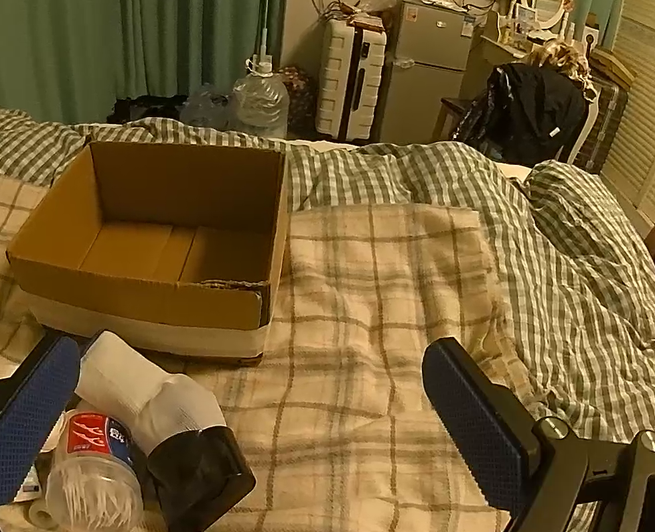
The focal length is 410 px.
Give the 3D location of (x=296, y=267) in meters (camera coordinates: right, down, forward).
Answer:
(-0.033, 0.001, 0.443)

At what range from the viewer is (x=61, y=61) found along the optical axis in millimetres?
1345

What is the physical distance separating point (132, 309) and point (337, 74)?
1814mm

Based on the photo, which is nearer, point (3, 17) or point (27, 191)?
point (27, 191)

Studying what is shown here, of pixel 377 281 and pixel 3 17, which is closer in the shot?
pixel 377 281

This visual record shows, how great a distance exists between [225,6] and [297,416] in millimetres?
2231

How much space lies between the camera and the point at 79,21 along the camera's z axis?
1.355 m

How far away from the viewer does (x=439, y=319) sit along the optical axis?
1.373 feet

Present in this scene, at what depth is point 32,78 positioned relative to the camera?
3.811 feet

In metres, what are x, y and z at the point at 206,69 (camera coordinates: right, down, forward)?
(-0.678, -1.142, 2.142)

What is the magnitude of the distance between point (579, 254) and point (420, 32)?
160.0cm

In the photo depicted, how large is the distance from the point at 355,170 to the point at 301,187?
90mm

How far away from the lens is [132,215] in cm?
45.6

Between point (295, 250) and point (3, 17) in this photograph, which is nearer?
point (295, 250)

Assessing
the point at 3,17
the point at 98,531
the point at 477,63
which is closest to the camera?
the point at 98,531

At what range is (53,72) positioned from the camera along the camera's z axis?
127.9cm

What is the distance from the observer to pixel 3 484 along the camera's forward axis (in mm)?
57

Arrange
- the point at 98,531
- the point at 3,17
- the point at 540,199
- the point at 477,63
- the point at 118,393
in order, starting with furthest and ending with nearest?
the point at 477,63
the point at 3,17
the point at 540,199
the point at 118,393
the point at 98,531

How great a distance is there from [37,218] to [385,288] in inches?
13.84

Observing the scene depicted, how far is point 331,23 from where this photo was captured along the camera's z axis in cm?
172.0

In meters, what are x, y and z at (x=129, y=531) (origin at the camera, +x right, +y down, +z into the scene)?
(-0.121, 0.186, 0.215)

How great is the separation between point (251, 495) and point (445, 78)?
6.783ft

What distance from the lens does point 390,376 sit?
371 mm
